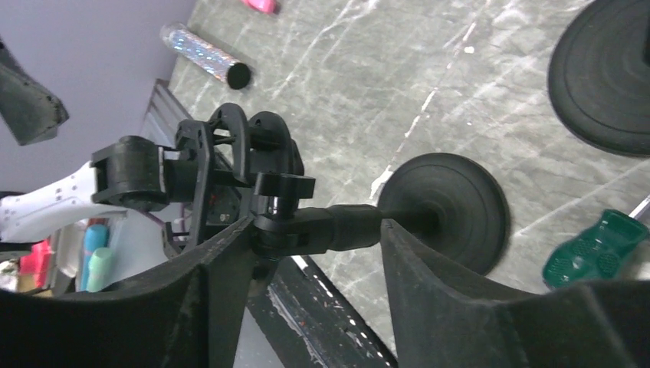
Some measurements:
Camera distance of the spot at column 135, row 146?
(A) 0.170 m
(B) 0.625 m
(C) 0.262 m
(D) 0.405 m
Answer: D
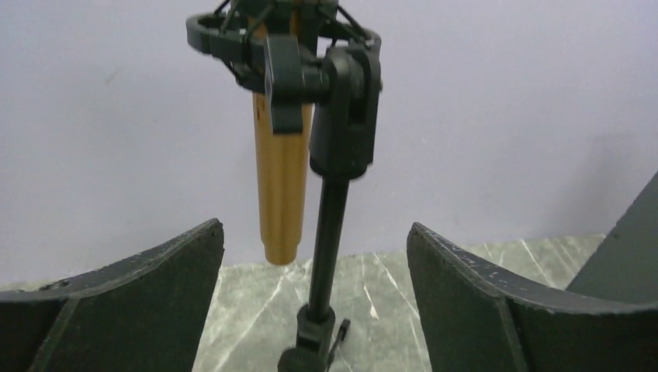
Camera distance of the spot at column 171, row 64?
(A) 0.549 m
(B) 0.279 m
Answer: B
